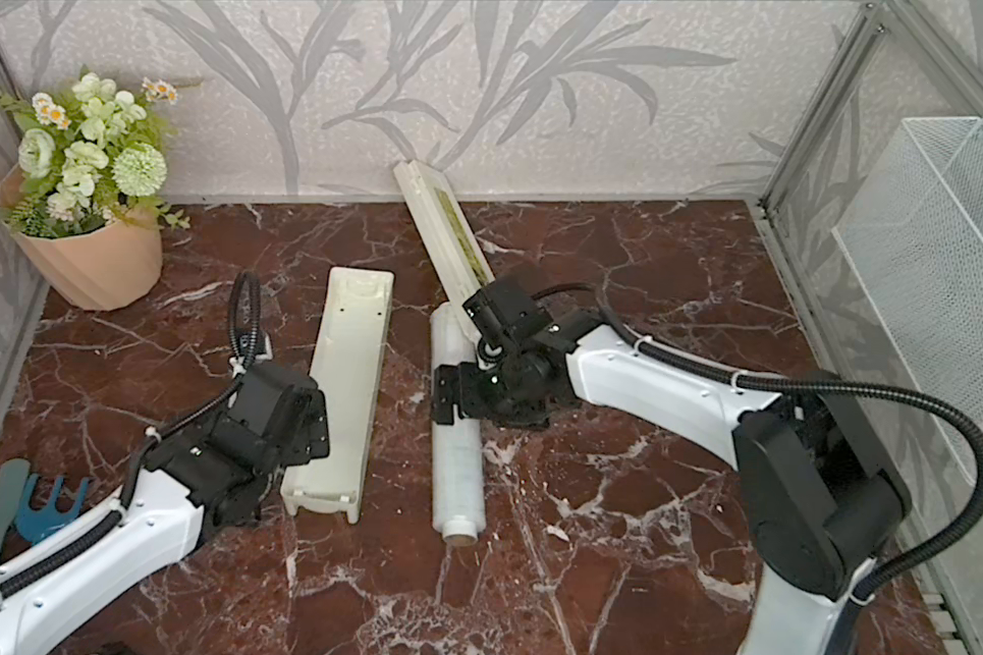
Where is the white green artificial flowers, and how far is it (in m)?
(94, 155), 0.885 m
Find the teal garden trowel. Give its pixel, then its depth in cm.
(14, 478), 91.6 cm
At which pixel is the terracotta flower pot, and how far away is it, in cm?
(107, 268), 98.0 cm
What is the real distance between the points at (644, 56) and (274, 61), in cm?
53.0
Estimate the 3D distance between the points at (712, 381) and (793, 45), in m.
0.722
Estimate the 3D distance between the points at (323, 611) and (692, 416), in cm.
48.8
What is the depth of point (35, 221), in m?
0.968
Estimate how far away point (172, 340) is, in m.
1.063
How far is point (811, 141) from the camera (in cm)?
114.5
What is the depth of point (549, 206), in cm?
124.0
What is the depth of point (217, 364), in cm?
103.9
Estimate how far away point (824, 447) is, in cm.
54.3
